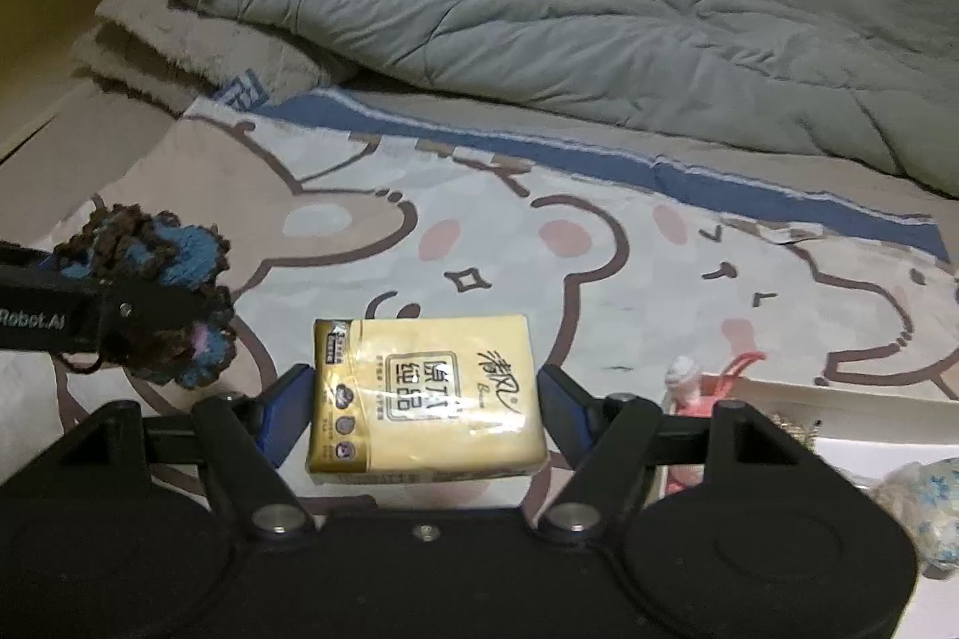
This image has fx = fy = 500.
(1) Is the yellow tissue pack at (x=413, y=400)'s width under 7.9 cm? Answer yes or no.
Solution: yes
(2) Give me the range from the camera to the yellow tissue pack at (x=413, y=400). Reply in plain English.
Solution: The camera is 12.8 cm from the yellow tissue pack at (x=413, y=400).
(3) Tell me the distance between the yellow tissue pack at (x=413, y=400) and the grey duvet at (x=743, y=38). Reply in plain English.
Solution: I get 69.4 cm.
